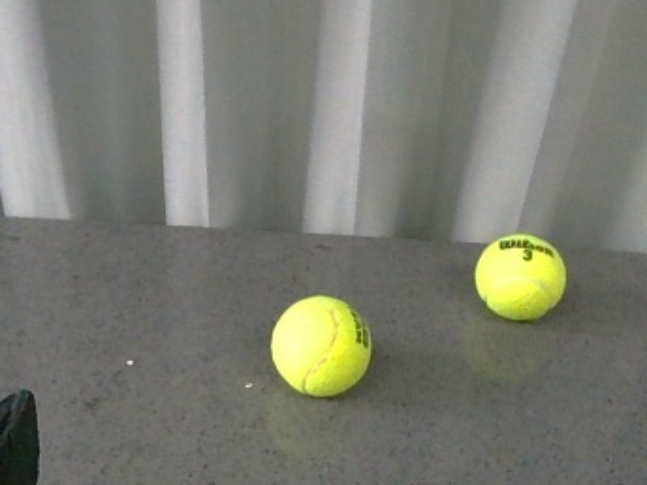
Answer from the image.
Checking: how far is the point at (593, 277) from the point at (392, 290)? Give it in cm.

19.3 cm

Checking: how far is the point at (279, 203) from the point at (431, 202)? Give it in cm.

14.8 cm

Checking: how far is the point at (164, 301) from the point at (360, 452)? Give it in cm.

21.1 cm

Guess how far the point at (439, 465) is from the lens. Give it in cm.

46.6 cm

How far does the point at (392, 290) lie from the point of view of this shot? Give it in cm.

63.9 cm

What distance separates the point at (593, 277) from the camera? Give it in cm.

69.3 cm

Please identify which of the point at (164, 301) and the point at (431, 202) is nearest the camera.

the point at (164, 301)

